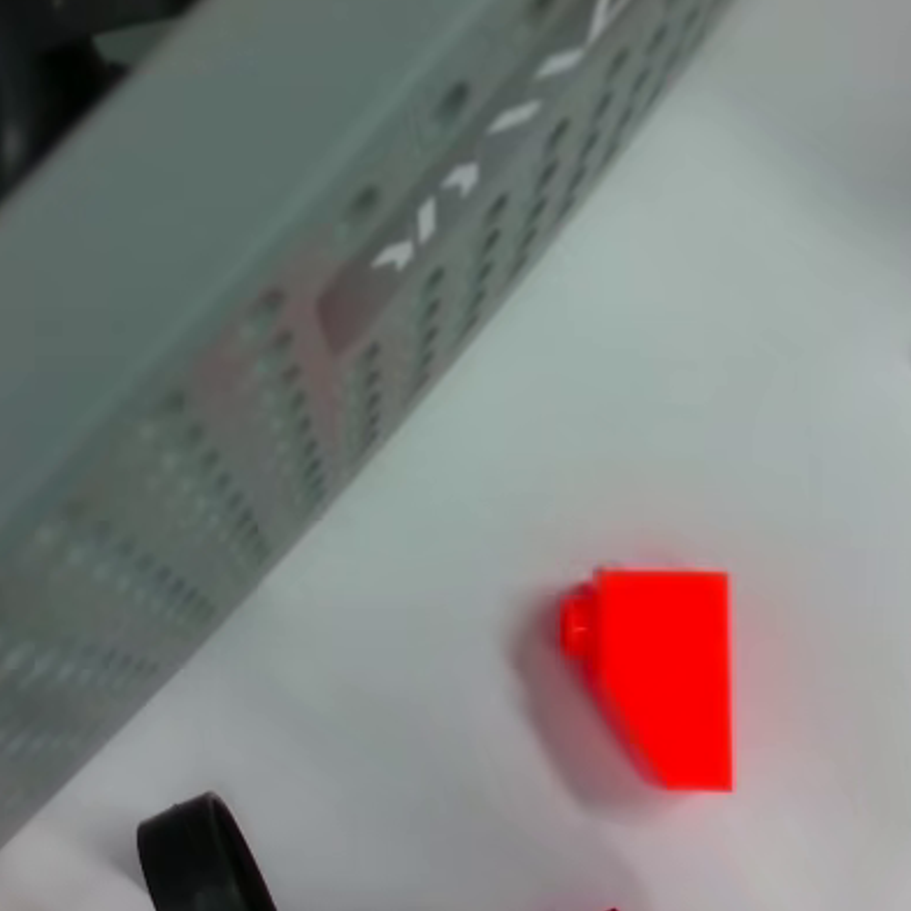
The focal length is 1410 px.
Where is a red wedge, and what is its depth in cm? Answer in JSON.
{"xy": [661, 672], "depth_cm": 20.2}
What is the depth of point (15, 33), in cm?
17.6
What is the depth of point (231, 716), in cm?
21.4
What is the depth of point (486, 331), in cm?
22.4
